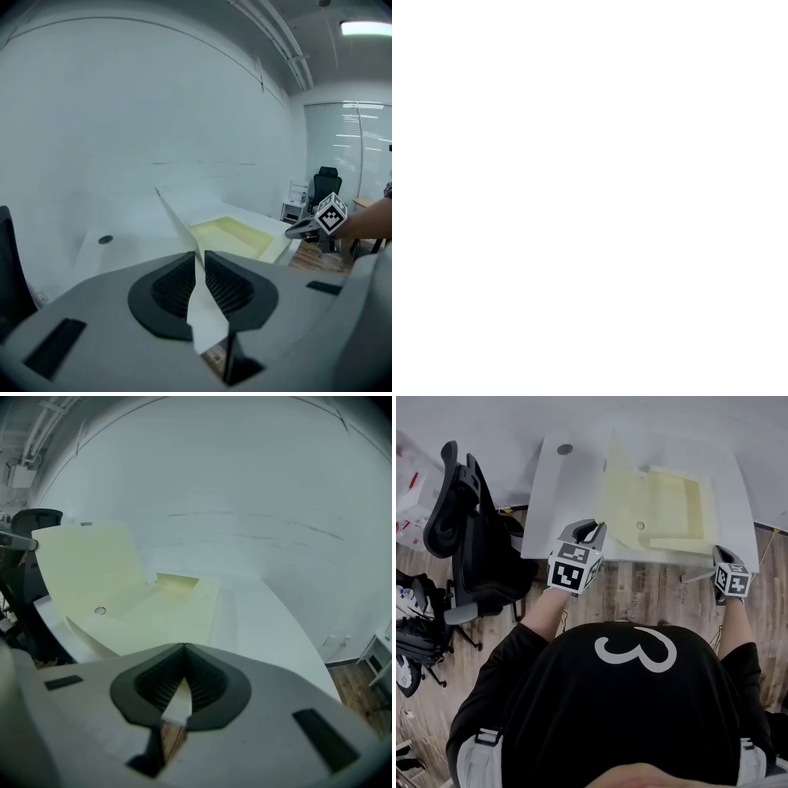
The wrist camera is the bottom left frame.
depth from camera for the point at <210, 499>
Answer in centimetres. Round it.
47 cm.

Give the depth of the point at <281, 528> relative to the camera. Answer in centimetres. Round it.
45 cm.

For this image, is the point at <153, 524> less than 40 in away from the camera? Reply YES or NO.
YES.

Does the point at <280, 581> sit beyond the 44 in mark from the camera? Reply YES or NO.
NO.

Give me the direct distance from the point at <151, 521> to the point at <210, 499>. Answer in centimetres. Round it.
35 cm.

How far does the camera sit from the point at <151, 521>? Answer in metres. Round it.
0.58 m.

